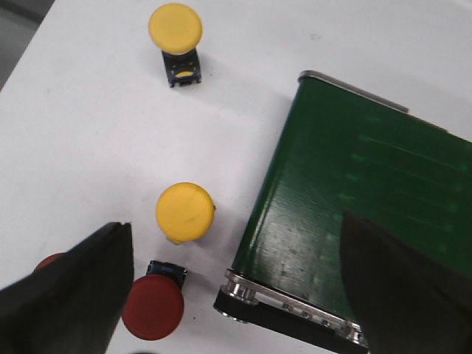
Before I do anything, I need to know how wide the yellow button at 184,209 is. Measure in cm.
Answer: About 3.8 cm.
